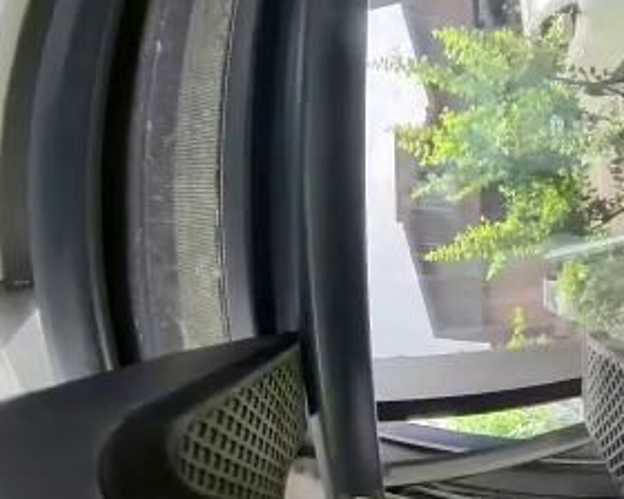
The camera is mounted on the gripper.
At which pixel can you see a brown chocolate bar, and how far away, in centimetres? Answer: No brown chocolate bar in view, so I can't say.
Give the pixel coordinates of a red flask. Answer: The camera can't see the red flask from here.
